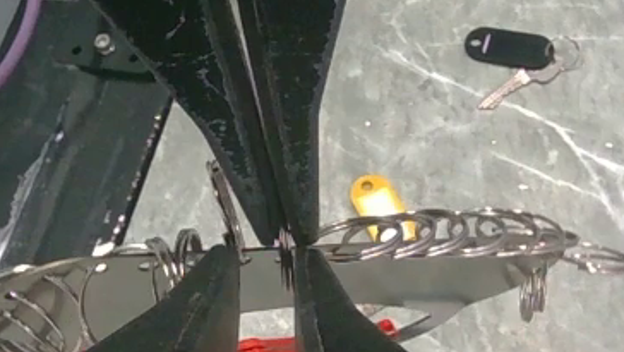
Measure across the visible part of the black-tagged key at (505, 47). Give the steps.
Physical span ~ 5.0 cm
Edge pixels: (465, 42), (554, 55)
Span in the image = sqrt((554 - 465)**2 + (55 - 42)**2) = 90 px
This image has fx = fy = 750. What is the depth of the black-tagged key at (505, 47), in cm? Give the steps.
Depth = focal length * physical span / span in the image = 750 * 5.0 / 90 = 41.7 cm
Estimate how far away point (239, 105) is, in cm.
11.8
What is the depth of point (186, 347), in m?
0.092
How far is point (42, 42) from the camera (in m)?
0.476
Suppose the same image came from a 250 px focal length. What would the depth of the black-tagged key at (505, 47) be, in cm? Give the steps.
Depth = focal length * physical span / span in the image = 250 * 5.0 / 90 = 13.9 cm
